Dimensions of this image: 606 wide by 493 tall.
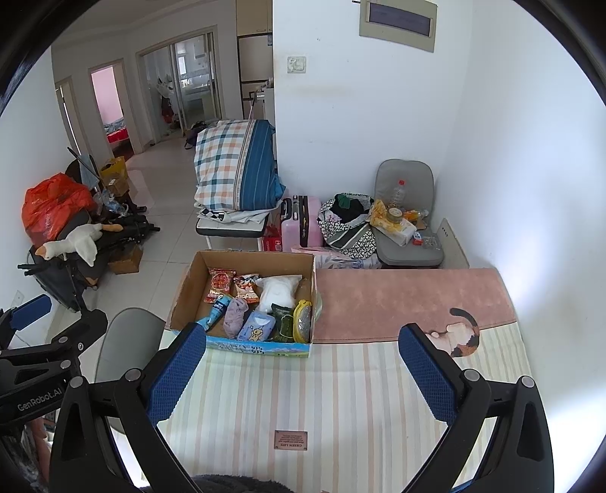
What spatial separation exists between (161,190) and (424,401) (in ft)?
9.974

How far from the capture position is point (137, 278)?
5.133 feet

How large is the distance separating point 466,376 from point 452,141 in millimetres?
1387

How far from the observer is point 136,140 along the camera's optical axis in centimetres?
319.3

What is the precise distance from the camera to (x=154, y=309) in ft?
4.582

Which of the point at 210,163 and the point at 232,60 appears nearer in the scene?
the point at 210,163

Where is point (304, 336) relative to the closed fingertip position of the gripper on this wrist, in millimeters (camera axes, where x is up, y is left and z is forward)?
(-144, -10, 385)

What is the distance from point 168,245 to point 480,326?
7.003 feet

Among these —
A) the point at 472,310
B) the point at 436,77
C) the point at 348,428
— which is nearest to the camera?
the point at 348,428

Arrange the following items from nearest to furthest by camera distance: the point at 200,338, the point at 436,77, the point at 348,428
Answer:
the point at 200,338 < the point at 348,428 < the point at 436,77

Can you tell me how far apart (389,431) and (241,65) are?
416.6cm

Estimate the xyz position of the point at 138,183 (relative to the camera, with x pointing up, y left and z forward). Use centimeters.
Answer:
(103.7, 227.8, 261.0)

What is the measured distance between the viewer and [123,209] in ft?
5.409

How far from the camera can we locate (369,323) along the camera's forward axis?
604mm

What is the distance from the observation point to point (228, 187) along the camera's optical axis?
4.008ft

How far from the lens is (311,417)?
0.446 meters

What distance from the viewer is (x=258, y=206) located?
4.163 feet

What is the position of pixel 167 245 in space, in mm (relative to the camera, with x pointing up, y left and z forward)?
(95, 1148, 1797)

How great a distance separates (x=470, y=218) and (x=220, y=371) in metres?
1.208

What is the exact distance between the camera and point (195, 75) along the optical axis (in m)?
2.870

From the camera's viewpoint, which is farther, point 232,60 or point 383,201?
point 232,60

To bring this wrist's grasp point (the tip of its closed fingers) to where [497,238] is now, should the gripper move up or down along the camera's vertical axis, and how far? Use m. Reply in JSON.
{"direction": "up", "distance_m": 0.113}

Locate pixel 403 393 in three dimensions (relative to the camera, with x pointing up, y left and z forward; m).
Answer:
(-0.339, -0.257, 0.469)

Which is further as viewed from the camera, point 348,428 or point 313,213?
point 313,213

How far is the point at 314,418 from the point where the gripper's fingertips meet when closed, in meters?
0.459

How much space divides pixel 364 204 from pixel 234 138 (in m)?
0.874

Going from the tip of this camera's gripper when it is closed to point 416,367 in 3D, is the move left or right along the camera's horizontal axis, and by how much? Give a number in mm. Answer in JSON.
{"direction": "right", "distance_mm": 53}
